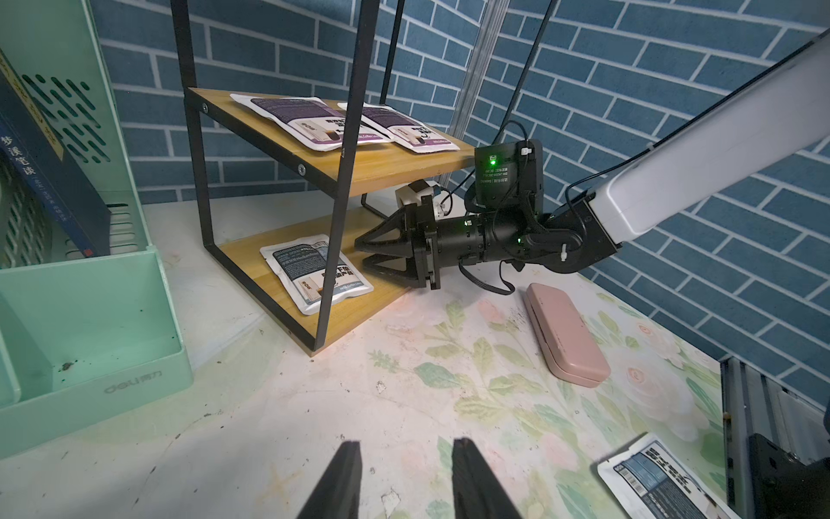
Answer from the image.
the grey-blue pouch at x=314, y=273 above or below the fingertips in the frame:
above
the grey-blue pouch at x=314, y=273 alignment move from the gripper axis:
left: 11 centimeters; down: 7 centimeters
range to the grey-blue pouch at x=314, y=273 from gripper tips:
28 centimeters
